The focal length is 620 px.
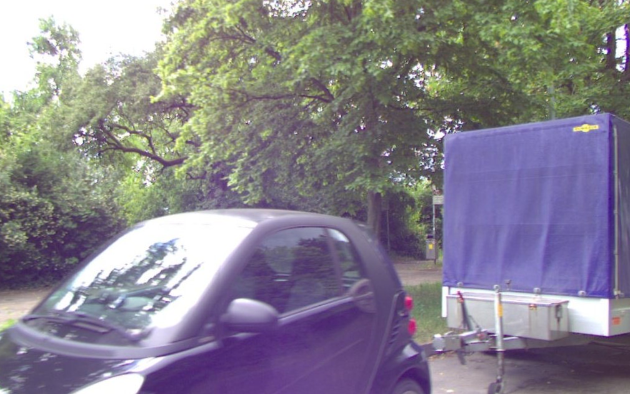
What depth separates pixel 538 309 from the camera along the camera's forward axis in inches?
225

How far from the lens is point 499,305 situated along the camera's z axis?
5.61 m

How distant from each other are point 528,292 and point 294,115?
698 centimetres

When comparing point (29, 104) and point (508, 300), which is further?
point (29, 104)

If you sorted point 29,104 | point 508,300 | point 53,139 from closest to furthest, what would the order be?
point 508,300
point 53,139
point 29,104

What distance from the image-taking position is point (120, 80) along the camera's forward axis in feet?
59.5

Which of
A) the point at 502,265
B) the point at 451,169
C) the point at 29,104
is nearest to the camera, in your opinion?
the point at 502,265

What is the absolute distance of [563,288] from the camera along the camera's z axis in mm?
6022

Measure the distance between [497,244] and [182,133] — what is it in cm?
557

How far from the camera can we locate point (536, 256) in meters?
6.21

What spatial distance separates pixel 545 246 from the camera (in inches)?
241

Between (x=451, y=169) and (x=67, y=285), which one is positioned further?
(x=451, y=169)

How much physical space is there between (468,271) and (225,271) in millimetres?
3204

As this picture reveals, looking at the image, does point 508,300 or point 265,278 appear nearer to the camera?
point 265,278

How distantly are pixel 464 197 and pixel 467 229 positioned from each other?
1.05ft

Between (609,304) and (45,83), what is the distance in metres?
22.7

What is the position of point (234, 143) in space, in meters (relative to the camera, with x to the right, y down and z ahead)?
(-1.66, -1.05, 12.57)

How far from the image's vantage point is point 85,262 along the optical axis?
3.54 meters

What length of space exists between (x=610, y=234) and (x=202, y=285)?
3621mm

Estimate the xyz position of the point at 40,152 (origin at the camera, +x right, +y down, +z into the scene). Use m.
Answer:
(-7.36, -1.16, 15.78)

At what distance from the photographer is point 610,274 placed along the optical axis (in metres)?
5.76

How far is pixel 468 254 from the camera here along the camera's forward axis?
6641 millimetres

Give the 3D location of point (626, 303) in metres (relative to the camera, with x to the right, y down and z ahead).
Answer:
(2.73, 0.92, 6.04)
